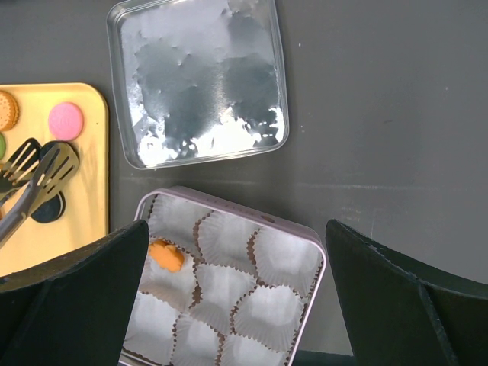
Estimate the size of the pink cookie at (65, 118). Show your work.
True size ≈ 4.4 cm
Opposite edges: (65, 102), (65, 140)
Size in the image = 140 - 102 = 38 px
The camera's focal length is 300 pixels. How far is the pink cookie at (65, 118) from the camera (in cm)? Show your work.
Distance = focal length × true size / size in the image = 300 × 4.4 / 38 = 34.7 cm
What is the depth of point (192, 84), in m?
0.33
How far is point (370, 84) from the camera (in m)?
0.30
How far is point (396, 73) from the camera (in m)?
0.29
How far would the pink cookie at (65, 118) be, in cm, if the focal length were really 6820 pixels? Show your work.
Distance = focal length × true size / size in the image = 6820 × 4.4 / 38 = 789.7 cm
